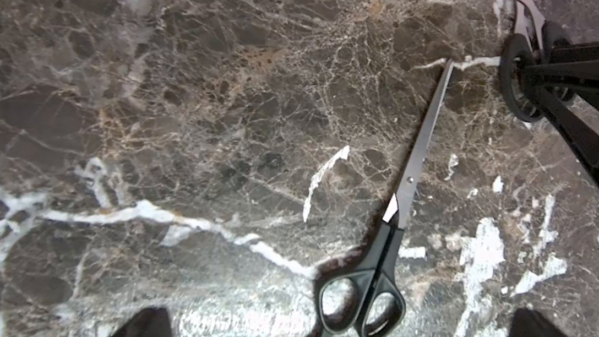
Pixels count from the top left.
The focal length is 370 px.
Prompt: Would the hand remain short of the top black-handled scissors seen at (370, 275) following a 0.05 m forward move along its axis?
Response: yes

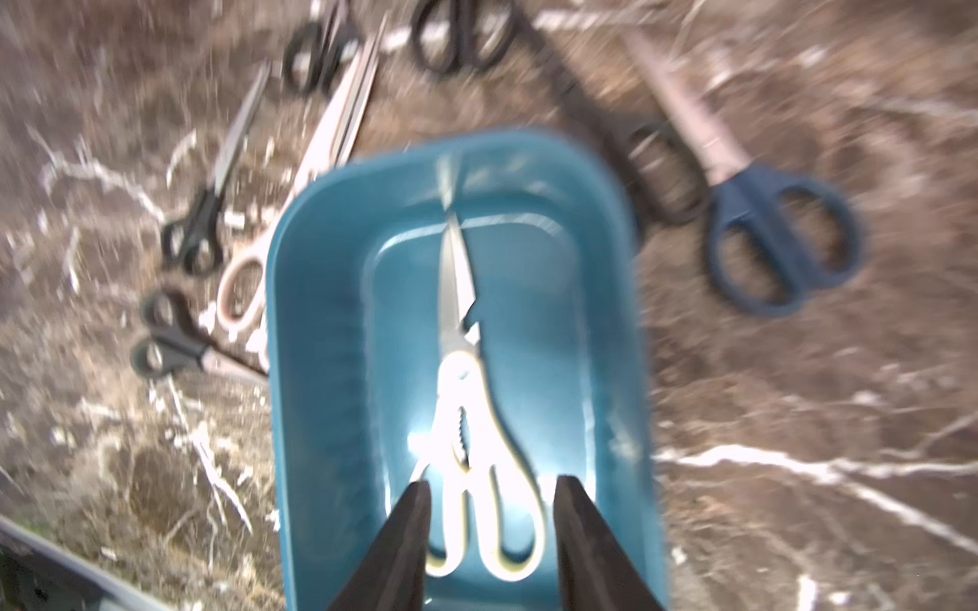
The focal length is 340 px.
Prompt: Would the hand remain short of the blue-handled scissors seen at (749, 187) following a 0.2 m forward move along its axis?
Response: no

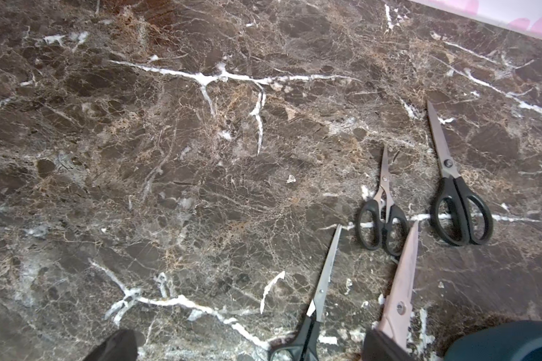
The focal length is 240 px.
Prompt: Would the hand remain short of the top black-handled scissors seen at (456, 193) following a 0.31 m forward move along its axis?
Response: no

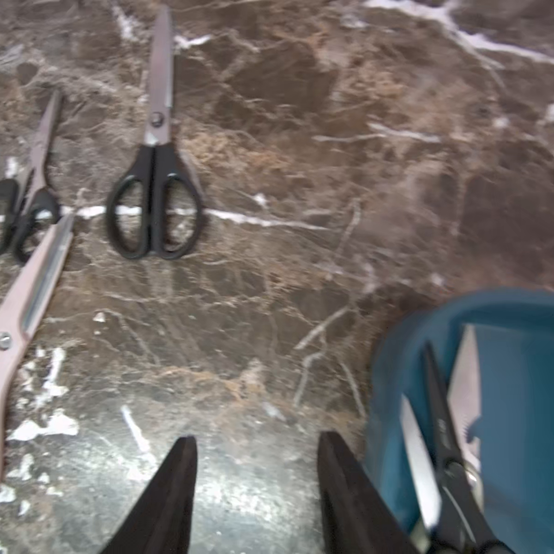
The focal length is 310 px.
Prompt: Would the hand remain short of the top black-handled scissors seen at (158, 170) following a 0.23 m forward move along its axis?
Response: no

